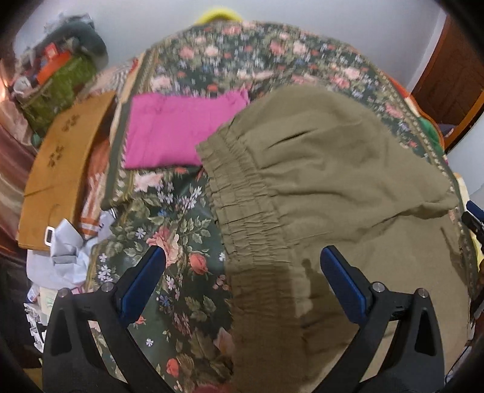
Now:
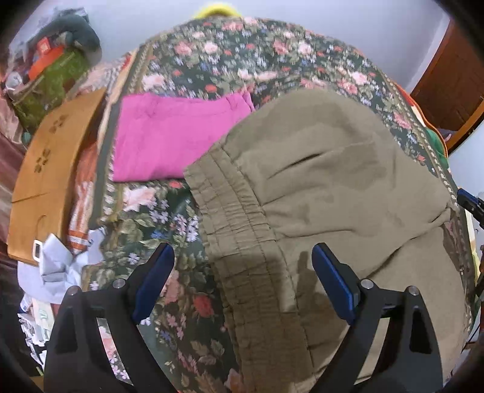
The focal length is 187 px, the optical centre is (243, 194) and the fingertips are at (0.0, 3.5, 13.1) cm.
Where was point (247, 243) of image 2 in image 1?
[245, 197]
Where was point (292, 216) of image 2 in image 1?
[286, 178]
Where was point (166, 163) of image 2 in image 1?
[172, 151]
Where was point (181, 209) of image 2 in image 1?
[185, 192]
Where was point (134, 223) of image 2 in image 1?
[142, 201]
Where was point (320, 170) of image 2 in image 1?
[312, 144]
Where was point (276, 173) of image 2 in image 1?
[273, 145]
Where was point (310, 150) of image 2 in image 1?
[300, 129]
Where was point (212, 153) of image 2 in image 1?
[221, 131]
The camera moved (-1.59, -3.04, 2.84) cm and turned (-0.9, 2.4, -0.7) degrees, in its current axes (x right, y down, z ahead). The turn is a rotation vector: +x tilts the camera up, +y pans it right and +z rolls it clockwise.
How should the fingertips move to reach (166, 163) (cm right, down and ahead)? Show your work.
Match in image 1: (172, 151)
Lens distortion: small
Without the rotation = (172, 151) rotated by (0.9, -2.4, 0.7) degrees = (163, 146)
Disparity in y = 146 - 163 = -17 px
Pixels from centre = 146 - 194 = -48 px
Depth = (focal length * move down - pixels from centre * move ahead) / disparity = (187 * (-3.04) - (-48) * 2.84) / (-17) = (-568.48 - (-136.32)) / (-17) = -432.16 / (-17) = 25.4 cm
Right of the camera ~ -11.2 cm
Down from the camera ~ -4.6 cm
From the fingertips = (right, down, depth) - fingertips = (-11.2, -4.6, 25.4) - (0.0, 3.5, 13.1) = (-11.2, -8.1, 12.3) cm
Would the fingertips close on that exact spot? no
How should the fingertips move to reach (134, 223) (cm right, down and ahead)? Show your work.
Match in image 1: (142, 201)
Lens distortion: too large to triangulate
Depth by eye ~ 20.1 cm
Right of the camera ~ -13.5 cm
Down from the camera ~ 3.6 cm
From the fingertips = (right, down, depth) - fingertips = (-13.5, 3.6, 20.1) - (0.0, 3.5, 13.1) = (-13.5, 0.1, 7.0) cm
Would the fingertips close on that exact spot? no
